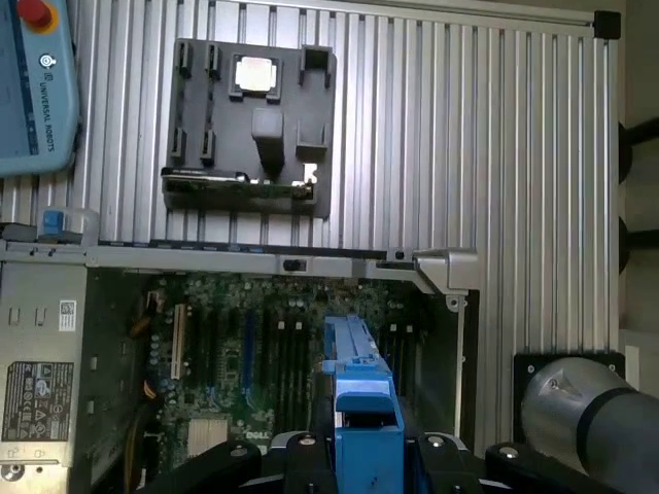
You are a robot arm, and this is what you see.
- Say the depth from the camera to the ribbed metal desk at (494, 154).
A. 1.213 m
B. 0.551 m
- B
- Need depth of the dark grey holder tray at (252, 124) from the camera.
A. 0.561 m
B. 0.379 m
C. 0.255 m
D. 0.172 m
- B
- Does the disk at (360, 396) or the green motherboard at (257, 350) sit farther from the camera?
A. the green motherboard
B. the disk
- A
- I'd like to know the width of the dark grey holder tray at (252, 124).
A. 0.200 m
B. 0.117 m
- A
